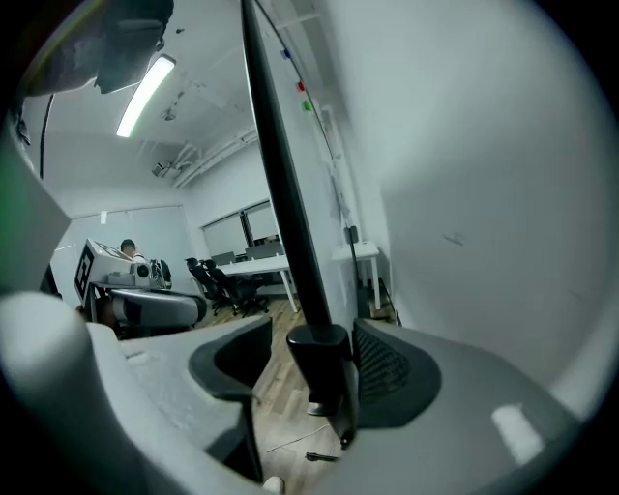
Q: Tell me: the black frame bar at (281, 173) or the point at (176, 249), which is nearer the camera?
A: The black frame bar at (281, 173) is closest.
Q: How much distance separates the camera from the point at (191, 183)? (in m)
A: Roughly 2.80 m from the viewpoint.
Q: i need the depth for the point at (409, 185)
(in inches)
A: Roughly 26 in.
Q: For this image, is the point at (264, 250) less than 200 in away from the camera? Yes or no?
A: yes
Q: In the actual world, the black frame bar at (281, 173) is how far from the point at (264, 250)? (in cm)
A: About 267 cm, straight-line.
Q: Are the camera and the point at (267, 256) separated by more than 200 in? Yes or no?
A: no
